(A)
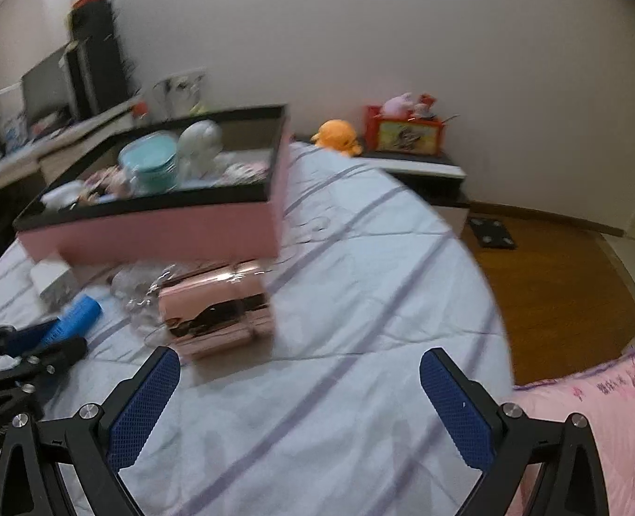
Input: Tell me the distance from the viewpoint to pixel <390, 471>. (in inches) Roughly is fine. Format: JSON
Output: {"answer_in": 4}
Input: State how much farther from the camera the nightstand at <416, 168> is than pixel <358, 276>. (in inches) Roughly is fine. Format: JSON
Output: {"answer_in": 33}
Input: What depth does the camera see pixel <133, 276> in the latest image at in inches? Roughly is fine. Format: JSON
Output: {"answer_in": 7}
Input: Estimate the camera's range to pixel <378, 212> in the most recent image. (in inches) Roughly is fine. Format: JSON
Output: {"answer_in": 9}
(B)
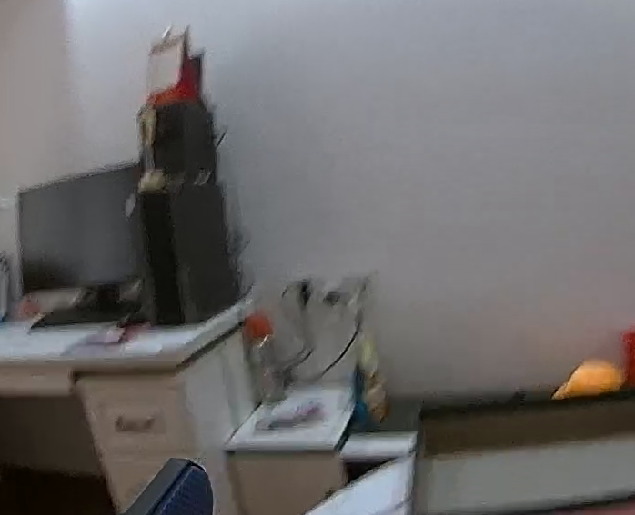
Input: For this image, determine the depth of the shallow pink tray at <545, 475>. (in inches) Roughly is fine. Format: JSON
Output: {"answer_in": 20}
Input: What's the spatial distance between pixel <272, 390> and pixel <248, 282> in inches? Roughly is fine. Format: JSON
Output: {"answer_in": 13}
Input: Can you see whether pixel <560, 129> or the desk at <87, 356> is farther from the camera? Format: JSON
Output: {"answer": "pixel <560, 129>"}
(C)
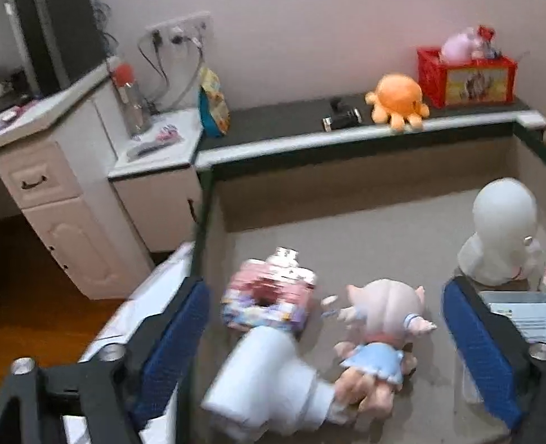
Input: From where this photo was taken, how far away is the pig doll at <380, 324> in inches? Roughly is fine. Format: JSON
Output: {"answer_in": 6}
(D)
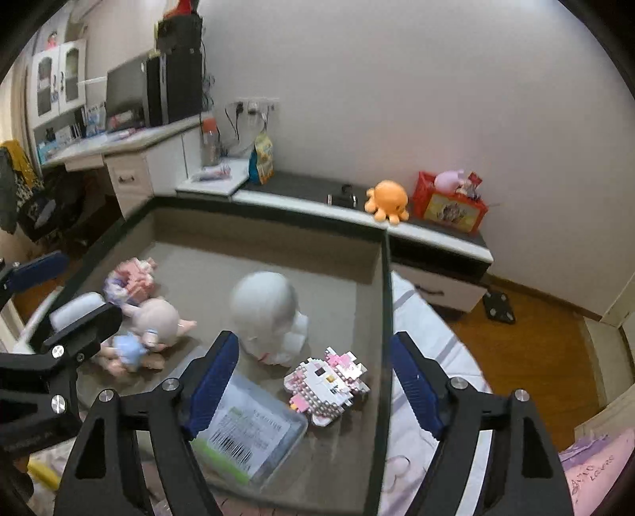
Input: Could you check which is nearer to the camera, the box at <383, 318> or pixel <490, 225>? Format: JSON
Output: {"answer": "box at <383, 318>"}
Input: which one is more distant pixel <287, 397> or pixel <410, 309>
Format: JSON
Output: {"answer": "pixel <410, 309>"}
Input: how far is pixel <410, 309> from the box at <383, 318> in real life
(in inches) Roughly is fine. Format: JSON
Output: {"answer_in": 3}
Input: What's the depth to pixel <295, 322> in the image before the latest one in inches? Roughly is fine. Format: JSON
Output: {"answer_in": 8}
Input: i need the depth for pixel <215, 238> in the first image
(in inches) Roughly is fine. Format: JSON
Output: {"answer_in": 7}
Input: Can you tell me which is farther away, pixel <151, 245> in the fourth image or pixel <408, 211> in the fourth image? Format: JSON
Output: {"answer": "pixel <408, 211> in the fourth image"}
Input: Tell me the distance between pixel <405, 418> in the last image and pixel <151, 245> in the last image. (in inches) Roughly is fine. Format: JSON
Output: {"answer_in": 13}
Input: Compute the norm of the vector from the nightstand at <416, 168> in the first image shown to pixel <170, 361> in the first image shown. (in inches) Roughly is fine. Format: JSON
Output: {"answer_in": 43}
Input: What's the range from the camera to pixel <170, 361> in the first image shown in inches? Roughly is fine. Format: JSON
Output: {"answer_in": 4}
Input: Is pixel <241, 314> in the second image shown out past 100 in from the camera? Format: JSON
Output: {"answer": false}
